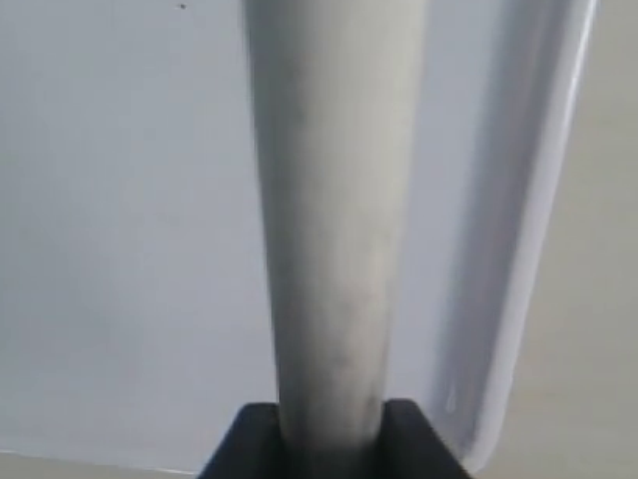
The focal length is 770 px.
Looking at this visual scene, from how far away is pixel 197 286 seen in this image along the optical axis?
0.226 metres

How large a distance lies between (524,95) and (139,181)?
0.345ft

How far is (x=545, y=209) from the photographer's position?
20.4 cm

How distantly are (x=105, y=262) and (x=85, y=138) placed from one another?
38mm

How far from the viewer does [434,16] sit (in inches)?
7.47

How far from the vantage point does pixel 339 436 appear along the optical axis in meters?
0.101

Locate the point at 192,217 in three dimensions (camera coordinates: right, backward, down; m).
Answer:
(-0.036, -0.217, -0.006)

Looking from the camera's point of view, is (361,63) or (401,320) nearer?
(361,63)

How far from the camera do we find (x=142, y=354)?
9.32 inches

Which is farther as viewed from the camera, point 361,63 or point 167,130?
point 167,130

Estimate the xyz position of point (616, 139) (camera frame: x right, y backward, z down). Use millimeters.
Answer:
(76, -198, -25)

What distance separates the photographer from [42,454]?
0.839ft

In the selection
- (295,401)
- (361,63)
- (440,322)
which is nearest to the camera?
(361,63)

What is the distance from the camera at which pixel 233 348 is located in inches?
9.18

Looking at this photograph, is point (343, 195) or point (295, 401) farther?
point (295, 401)

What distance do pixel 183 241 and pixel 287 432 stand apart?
0.403ft

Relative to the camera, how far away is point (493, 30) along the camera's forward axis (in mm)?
189

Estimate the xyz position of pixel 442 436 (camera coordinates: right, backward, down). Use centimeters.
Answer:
(3.8, -23.9, 6.1)

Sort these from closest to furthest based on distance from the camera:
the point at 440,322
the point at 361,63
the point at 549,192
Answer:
1. the point at 361,63
2. the point at 549,192
3. the point at 440,322

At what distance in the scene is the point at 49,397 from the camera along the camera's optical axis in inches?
9.69

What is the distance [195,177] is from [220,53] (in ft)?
0.114

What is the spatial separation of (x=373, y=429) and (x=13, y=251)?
15.7cm
